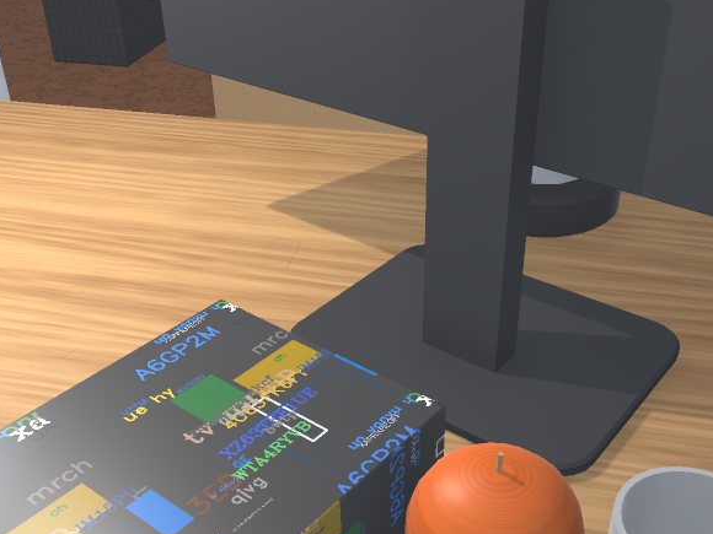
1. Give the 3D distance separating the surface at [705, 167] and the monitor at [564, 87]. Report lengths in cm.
8.3 cm.
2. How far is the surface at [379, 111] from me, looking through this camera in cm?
56.0 cm.
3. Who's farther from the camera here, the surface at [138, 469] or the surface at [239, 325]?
The surface at [239, 325].
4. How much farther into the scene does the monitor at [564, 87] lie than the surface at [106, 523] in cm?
9.4 cm.
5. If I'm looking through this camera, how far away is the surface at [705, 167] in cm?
44.1 cm.
